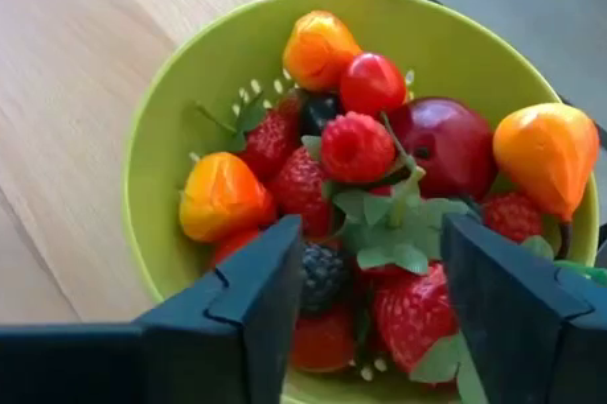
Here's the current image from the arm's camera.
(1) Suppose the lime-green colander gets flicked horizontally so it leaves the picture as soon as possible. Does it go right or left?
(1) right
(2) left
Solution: (1) right
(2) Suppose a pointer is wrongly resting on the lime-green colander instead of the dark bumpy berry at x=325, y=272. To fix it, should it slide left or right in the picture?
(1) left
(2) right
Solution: (1) left
